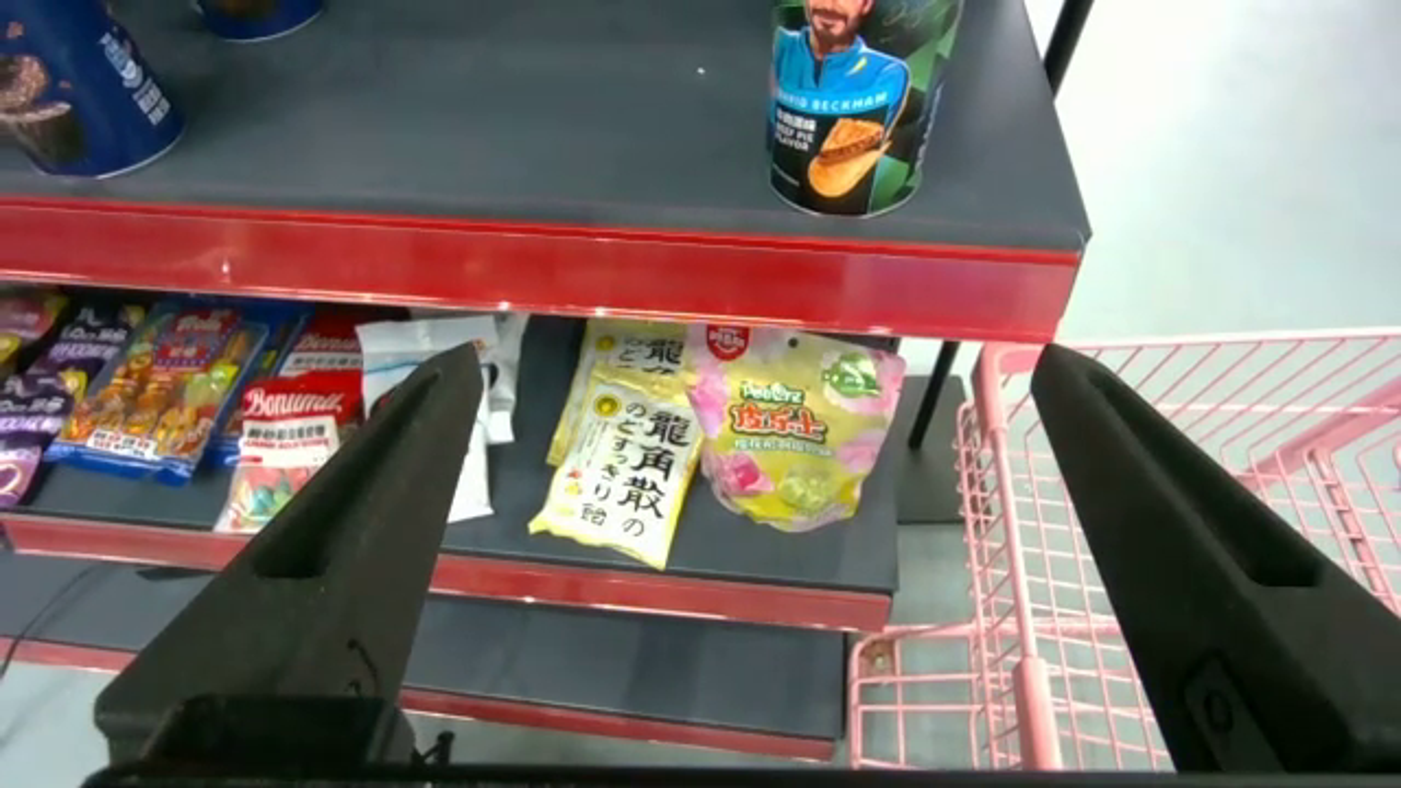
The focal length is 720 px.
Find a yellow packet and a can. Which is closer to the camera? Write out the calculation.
Yellow packet: at (791, 390), depth ≈ 54.9 cm
Can: at (863, 51), depth ≈ 22.3 cm
Comparison: 22.3 < 54.9
Closer to the camera: can
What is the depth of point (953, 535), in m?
1.188
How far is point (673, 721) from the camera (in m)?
0.954
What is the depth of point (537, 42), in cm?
38.2
